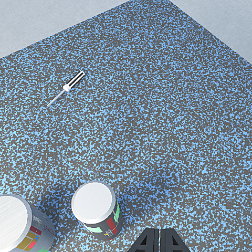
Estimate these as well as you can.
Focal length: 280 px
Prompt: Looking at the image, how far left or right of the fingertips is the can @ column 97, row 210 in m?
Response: left: 0.076

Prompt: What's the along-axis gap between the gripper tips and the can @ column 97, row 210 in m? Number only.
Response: 0.178

